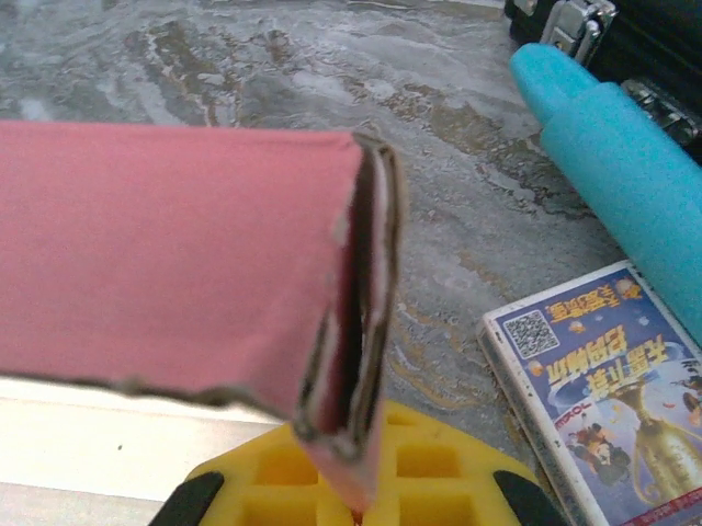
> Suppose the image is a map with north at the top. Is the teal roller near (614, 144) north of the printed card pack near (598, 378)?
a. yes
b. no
a.
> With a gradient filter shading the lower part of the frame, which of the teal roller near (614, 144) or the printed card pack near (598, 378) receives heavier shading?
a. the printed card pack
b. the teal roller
a.
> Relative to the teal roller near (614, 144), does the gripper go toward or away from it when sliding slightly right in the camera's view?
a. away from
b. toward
b.
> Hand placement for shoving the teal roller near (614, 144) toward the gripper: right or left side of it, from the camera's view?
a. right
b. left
a.
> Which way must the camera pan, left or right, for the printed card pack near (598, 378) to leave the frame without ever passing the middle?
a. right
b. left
b.
